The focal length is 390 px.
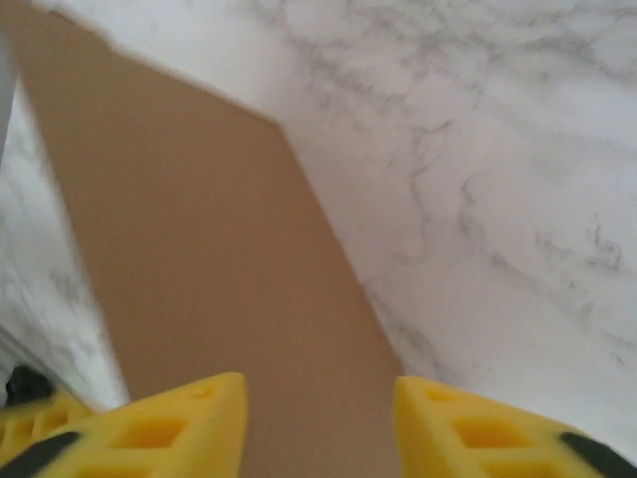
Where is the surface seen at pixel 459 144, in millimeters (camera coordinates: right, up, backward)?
(97, 67, -268)

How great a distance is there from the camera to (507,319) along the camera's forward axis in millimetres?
255

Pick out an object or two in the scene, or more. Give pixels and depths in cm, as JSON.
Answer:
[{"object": "box", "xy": [209, 269], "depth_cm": 17.8}]

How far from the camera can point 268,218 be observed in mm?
242

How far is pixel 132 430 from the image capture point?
0.07m

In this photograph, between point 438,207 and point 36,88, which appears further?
point 438,207

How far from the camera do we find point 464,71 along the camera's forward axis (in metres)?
0.27

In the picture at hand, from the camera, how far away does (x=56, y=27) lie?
0.17 metres

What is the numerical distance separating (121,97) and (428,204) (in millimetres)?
200

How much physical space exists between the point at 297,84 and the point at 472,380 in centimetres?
26.4

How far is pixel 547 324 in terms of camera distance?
24.4cm

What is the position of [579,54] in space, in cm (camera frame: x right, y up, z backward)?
(15.9, 11.5, -23.7)

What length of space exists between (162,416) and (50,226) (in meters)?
0.52

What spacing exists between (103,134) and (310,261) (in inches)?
5.52

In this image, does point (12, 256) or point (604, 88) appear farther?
point (12, 256)

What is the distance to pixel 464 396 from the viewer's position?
0.08 m

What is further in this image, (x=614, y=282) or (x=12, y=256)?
(x=12, y=256)

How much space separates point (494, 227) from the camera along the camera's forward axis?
25.8 cm
